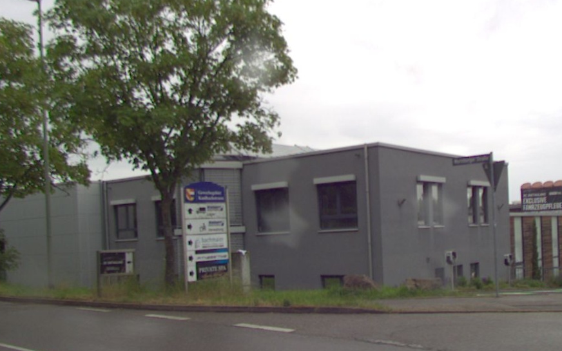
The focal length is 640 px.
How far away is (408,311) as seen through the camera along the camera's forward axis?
12644mm

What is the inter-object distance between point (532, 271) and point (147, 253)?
21.3m

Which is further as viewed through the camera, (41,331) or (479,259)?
(479,259)

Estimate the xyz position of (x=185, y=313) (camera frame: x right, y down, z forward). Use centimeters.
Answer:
(-203, 290, 1390)

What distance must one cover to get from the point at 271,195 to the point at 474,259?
10.3 meters

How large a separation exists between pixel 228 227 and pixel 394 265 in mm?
10139

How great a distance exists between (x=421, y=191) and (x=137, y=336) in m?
18.6

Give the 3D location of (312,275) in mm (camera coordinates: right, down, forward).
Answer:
(1307, 3983, 26034)

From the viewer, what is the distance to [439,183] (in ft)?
91.4

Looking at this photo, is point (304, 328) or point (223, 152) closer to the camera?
point (304, 328)

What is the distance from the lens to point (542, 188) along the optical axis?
6887 cm

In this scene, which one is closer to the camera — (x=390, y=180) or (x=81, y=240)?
(x=390, y=180)

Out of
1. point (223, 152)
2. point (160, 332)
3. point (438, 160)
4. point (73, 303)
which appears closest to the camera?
point (160, 332)

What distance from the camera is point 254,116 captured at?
18028mm

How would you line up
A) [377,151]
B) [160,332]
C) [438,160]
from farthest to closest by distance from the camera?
[438,160]
[377,151]
[160,332]

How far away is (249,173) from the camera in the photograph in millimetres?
28695

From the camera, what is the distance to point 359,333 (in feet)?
32.2

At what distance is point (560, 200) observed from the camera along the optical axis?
6745 cm

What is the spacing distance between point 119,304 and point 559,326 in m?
10.1

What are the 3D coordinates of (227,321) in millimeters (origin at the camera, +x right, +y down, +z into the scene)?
(-999, 2662, 12057)

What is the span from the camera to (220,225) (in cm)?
1615

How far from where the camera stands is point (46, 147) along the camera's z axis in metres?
20.1

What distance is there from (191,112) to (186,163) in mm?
1840
